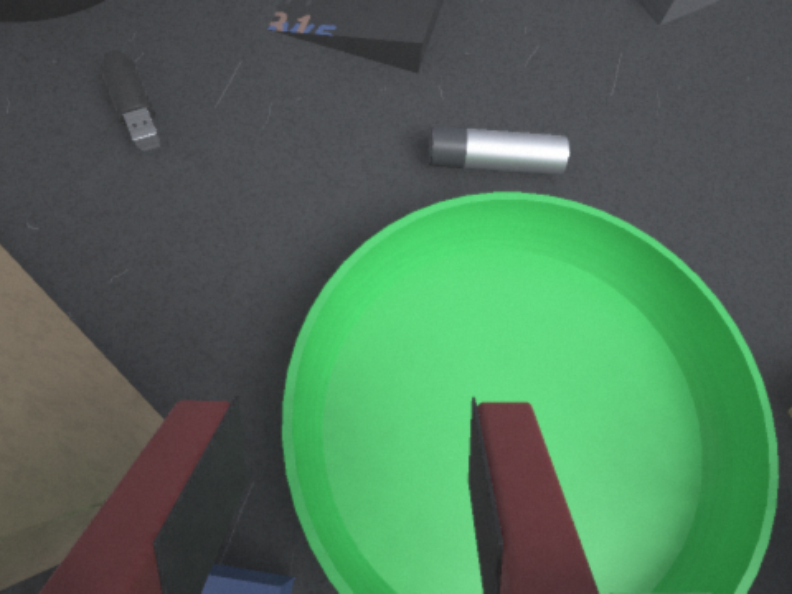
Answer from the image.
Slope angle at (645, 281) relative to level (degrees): 69 deg
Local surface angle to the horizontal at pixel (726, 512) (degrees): 69 deg
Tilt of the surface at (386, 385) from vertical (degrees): 90 deg
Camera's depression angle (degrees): 68 deg
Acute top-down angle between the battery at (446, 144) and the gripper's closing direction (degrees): 1 deg
